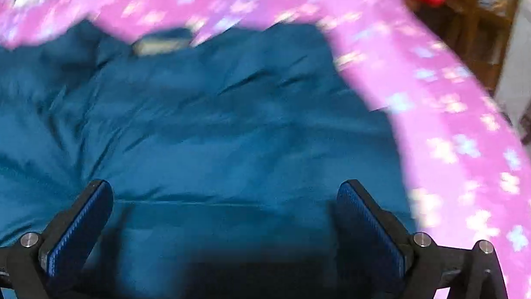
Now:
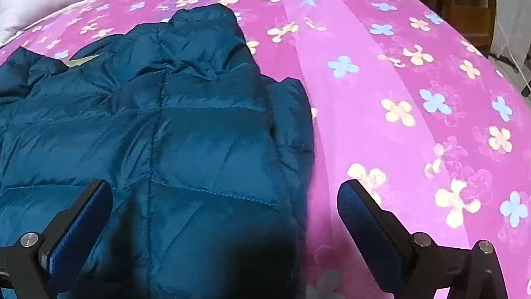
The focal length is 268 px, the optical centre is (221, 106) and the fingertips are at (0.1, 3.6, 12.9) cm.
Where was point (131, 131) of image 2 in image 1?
[268, 145]
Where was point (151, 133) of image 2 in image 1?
[296, 150]
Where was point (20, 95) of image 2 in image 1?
[84, 73]
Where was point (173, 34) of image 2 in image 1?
[279, 46]
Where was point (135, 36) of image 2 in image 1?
[234, 38]
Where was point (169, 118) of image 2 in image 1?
[314, 136]
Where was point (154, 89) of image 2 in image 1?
[280, 100]
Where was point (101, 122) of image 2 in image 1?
[231, 131]
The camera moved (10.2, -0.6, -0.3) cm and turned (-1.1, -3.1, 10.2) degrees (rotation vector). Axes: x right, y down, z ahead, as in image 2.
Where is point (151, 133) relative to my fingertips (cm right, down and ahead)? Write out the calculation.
Same point in image 1: (296, 150)
Lens distortion: small
Without the rotation = (296, 150) rotated by (1.1, 3.1, -10.2) degrees = (318, 130)
Parallax in x = 318 - 151 = 167 px
Pixels from centre = 318 - 221 = 97 px
Depth = (focal length × move right - pixels from centre × move ahead) / parallax = (268 × 10.2 - 97 × (-0.3)) / 167 = (2733.6 - (-29.1)) / 167 = 2762.7 / 167 = 16.5 cm
Right of the camera = (x - centre x) × depth / focal length = (151 - 221) × 16.5 / 268 = -4.3 cm
Down from the camera = (y - centre y) × depth / focal length = (133 - 106) × 16.5 / 268 = 1.7 cm
Offset = (right, down, depth) - fingertips = (-4.3, 1.7, 16.5) - (0.1, 3.6, 12.9) = (-4.4, -1.9, 3.6) cm
If I closed now, would that point be between the fingertips? no
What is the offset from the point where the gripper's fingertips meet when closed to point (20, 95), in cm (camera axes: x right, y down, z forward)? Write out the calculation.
Same point in image 1: (84, 73)
Lens distortion: too large to triangulate
Depth ≈ 22.2 cm
Right of the camera ≈ -21.0 cm
Down from the camera ≈ -1.2 cm
Offset = (right, down, depth) - fingertips = (-21.0, -1.2, 22.2) - (0.1, 3.6, 12.9) = (-21.1, -4.8, 9.3) cm
If I closed now, would that point be between the fingertips? no
